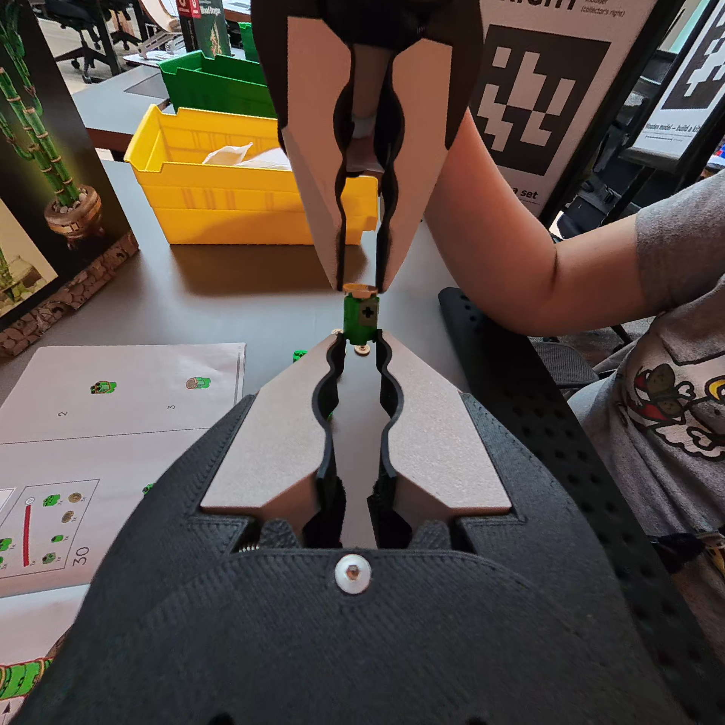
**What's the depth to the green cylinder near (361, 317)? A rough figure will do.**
13 centimeters

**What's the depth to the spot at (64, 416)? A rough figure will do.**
24 centimeters

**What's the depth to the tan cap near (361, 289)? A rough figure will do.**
13 centimeters

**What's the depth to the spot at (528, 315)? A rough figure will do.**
33 centimeters

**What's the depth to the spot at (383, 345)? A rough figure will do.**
12 centimeters

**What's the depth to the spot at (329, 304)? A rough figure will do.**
38 centimeters

